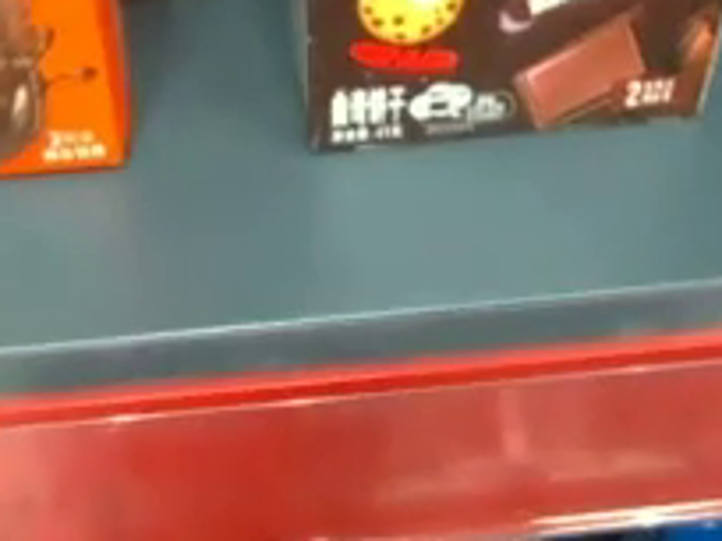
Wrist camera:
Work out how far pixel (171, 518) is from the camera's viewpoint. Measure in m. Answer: 0.231 m.
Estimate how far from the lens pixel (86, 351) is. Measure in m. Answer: 0.225 m.
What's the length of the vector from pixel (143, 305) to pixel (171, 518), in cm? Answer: 4.3 cm.
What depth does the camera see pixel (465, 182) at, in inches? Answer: 10.3 in.
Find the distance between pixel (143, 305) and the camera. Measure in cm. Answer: 23.3 cm.
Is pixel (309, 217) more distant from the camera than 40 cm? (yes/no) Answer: No.
